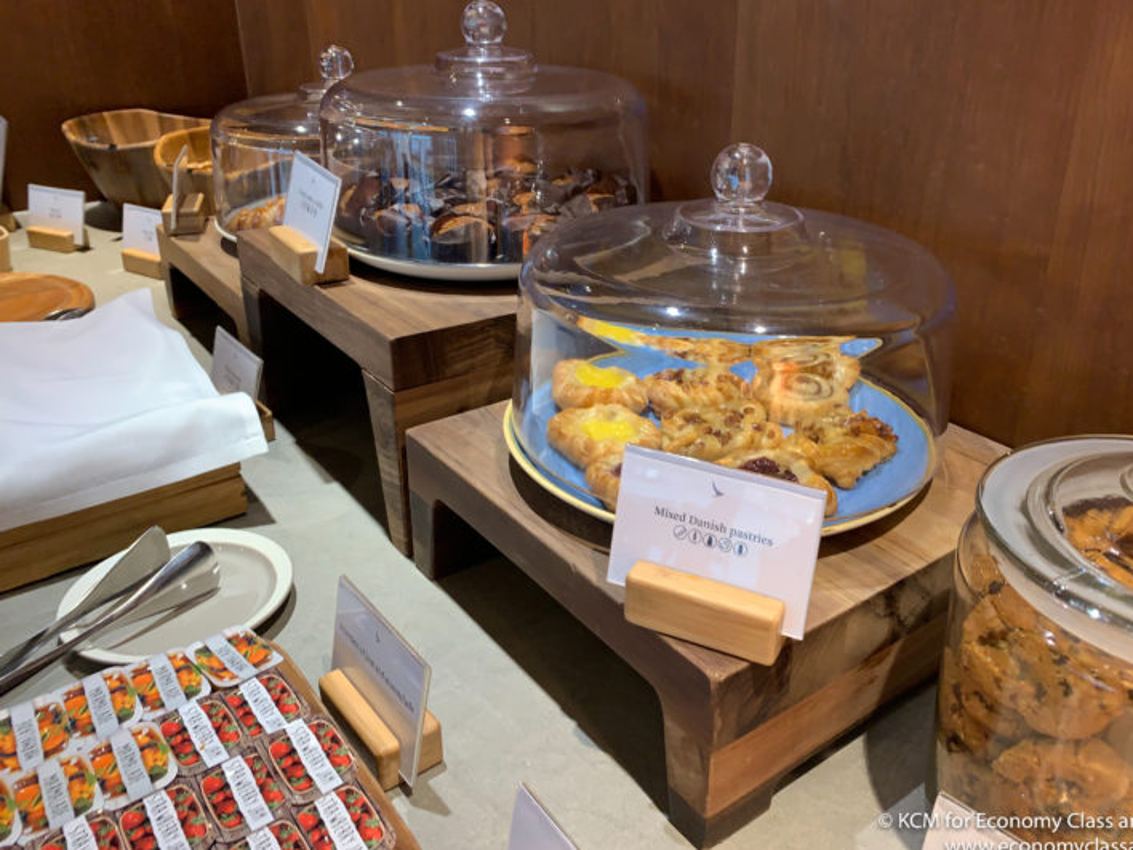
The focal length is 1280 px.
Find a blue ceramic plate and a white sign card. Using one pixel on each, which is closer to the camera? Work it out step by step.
Blue ceramic plate: at (848, 501), depth ≈ 78.3 cm
White sign card: at (719, 527), depth ≈ 70.6 cm
Depths: 70.6 < 78.3
Closer to the camera: white sign card
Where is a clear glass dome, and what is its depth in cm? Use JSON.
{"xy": [736, 346], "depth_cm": 78.3}
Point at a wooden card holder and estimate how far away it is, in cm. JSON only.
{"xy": [704, 612], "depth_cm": 69.5}
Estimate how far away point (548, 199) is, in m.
1.083
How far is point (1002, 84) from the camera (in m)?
0.869
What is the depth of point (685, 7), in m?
1.109
